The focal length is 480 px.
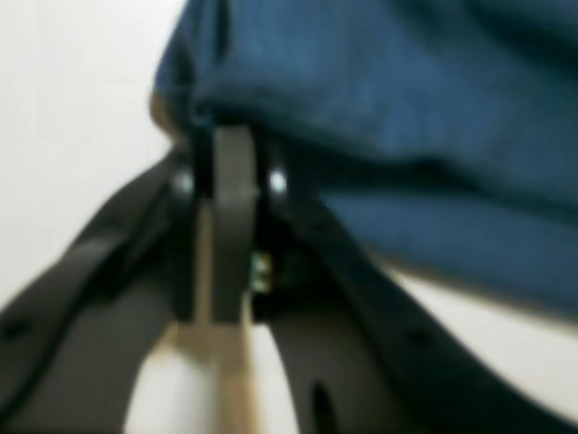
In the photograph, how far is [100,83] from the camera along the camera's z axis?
111mm

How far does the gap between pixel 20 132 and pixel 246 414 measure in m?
0.09

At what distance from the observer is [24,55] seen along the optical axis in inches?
4.14

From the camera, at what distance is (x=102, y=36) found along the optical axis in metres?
0.11

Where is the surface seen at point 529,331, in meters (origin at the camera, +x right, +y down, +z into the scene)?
(0.067, 0.032, 0.149)

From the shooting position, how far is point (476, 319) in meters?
0.14

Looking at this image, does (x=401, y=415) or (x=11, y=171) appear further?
(x=11, y=171)

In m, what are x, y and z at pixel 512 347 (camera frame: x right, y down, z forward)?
(0.062, 0.036, 0.149)

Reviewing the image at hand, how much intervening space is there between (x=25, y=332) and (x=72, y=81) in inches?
2.86

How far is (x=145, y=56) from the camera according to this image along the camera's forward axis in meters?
0.11

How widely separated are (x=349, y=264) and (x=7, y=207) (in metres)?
0.09

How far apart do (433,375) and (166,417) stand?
3.55 inches

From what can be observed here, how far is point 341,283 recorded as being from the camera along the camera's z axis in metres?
0.07

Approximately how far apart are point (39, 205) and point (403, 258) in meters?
0.09

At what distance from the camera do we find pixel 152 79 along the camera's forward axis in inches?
4.53

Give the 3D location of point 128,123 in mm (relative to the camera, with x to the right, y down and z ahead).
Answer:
(-41, -23, 115)

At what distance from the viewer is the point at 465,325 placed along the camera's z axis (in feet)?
0.46

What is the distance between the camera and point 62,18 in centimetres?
10.6
